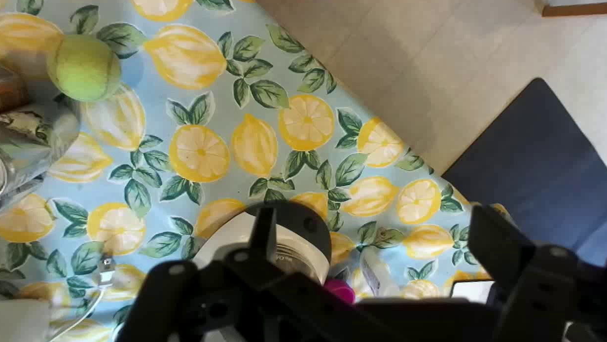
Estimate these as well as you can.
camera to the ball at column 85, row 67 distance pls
359 mm

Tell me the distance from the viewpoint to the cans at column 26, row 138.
337 mm

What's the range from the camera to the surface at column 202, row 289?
109 mm

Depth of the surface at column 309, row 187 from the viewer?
528 mm

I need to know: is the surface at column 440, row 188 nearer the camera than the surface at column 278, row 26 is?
no

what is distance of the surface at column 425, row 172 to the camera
563 mm

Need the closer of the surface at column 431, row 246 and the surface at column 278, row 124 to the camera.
the surface at column 278, row 124

